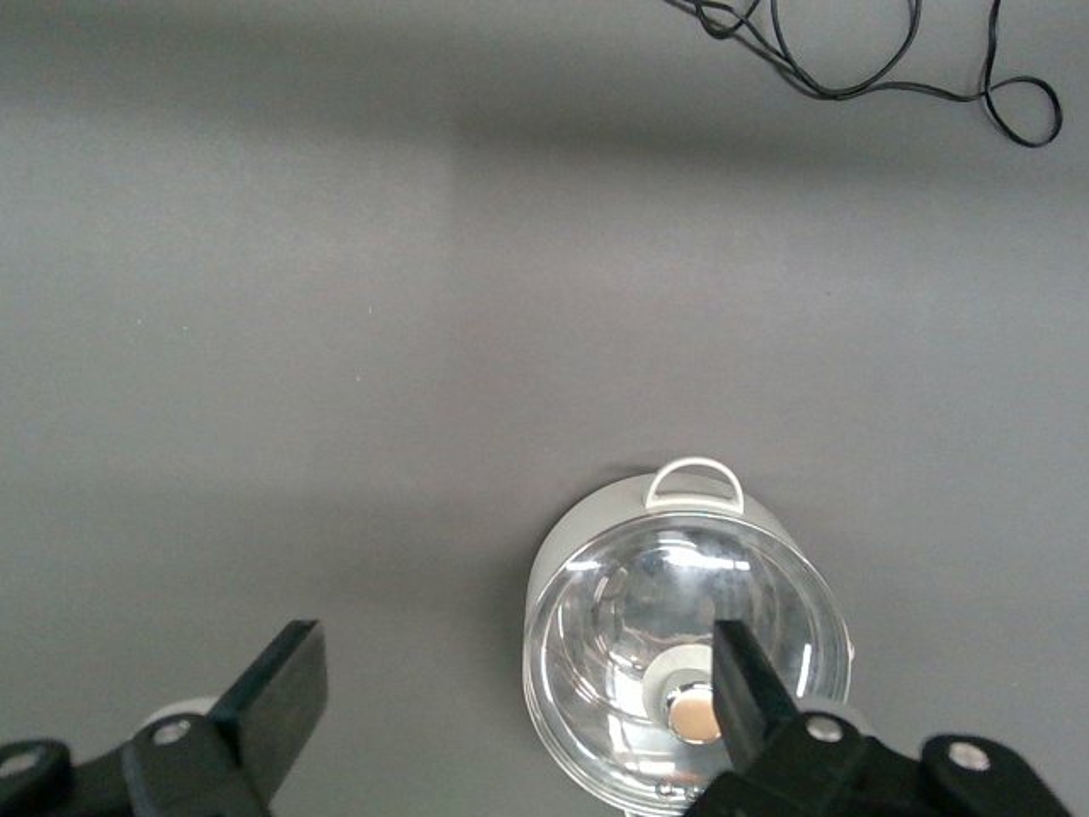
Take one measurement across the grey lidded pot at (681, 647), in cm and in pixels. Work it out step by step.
Physical span ~ 23.2 cm
Opposite edges: (533, 722), (797, 544)
Apparent span = sqrt((797 - 533)**2 + (722 - 544)**2) = 318 px
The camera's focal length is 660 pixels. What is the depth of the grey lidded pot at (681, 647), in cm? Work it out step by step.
Distance = focal length * physical span / apparent span = 660 * 23.2 / 318 = 48.2 cm
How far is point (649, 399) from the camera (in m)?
0.592
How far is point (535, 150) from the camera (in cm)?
56.8
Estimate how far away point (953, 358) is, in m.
0.580
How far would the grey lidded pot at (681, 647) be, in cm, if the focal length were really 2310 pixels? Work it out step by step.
Distance = focal length * physical span / apparent span = 2310 * 23.2 / 318 = 168.5 cm
